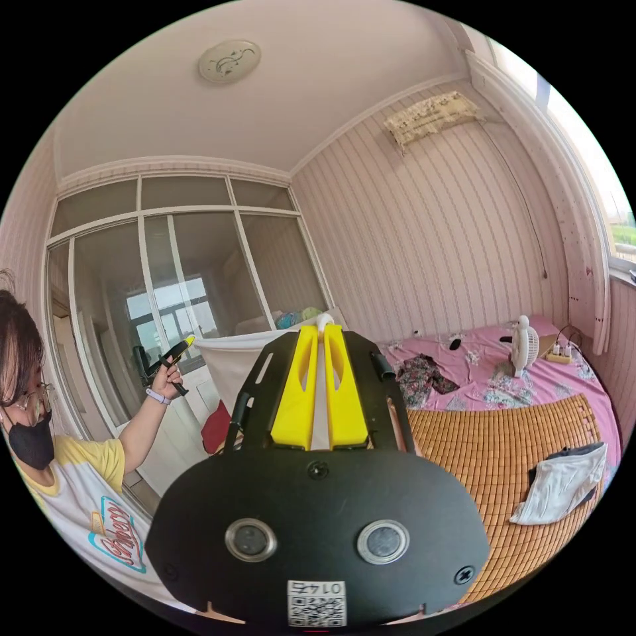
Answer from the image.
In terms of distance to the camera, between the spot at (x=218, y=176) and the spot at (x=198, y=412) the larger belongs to the spot at (x=218, y=176).
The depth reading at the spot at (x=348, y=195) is 6.2 feet.
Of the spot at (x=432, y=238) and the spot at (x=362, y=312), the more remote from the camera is the spot at (x=362, y=312).
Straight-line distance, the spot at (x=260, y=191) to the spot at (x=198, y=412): 7.9 feet.
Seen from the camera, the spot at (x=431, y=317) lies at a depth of 5.8 feet.
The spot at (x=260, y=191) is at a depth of 6.1 feet.
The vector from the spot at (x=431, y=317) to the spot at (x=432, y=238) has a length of 2.7 feet.
